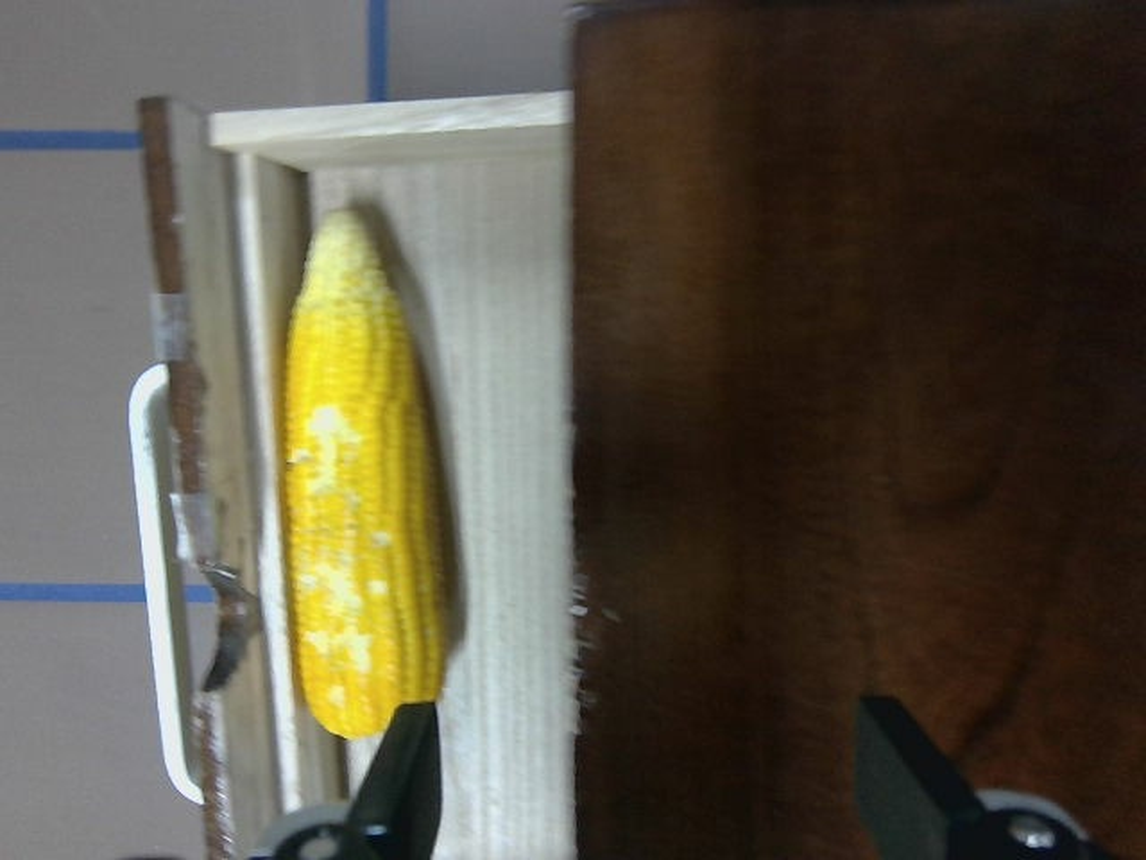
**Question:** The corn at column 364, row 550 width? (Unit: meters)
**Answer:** 0.05m

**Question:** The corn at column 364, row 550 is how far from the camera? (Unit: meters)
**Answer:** 0.27m

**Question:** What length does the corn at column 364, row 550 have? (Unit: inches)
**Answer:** 7in

